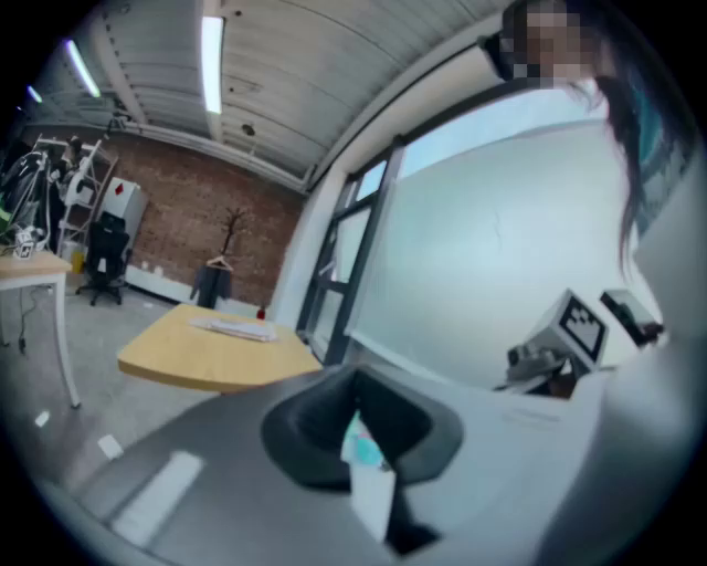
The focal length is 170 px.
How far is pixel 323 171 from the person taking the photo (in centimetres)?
233.6

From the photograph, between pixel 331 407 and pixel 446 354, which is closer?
pixel 331 407

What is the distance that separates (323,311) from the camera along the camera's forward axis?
2030 mm

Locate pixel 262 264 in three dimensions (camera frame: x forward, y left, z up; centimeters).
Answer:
(264.8, 160.2, 32.0)

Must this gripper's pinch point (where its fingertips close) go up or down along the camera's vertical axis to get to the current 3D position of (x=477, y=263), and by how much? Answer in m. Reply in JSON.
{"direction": "up", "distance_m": 0.140}

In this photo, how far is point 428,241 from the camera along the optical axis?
2.928 ft

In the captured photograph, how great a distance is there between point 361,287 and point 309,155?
2475 mm

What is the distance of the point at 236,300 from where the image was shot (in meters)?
2.460

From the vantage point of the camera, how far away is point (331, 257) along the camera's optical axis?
204.5 centimetres

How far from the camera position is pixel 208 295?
2002 mm

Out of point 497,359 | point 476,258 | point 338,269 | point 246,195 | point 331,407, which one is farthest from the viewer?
point 246,195

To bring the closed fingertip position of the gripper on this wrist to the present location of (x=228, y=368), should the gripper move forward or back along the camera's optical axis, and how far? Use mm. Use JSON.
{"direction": "forward", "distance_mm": 249}

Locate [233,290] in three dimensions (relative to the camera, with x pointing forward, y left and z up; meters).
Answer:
(2.422, 2.032, -0.117)

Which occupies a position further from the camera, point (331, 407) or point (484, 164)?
point (484, 164)

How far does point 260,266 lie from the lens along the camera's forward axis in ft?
8.630

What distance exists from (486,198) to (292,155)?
9.680 ft

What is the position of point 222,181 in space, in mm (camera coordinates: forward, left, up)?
(2116, 2251, 1728)

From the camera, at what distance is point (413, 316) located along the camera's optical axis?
85.3 cm

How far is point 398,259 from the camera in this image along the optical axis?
106.2cm

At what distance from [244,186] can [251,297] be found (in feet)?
6.434

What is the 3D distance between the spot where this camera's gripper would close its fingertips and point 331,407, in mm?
42

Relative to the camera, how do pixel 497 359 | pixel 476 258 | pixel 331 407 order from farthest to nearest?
pixel 476 258, pixel 497 359, pixel 331 407

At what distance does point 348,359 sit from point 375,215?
112.9 cm

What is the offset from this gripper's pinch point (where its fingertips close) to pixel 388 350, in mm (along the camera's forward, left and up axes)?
(800, -184, -339)

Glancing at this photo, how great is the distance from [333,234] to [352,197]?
634 mm

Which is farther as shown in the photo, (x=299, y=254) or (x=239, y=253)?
(x=239, y=253)

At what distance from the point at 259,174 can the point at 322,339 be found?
2987 mm
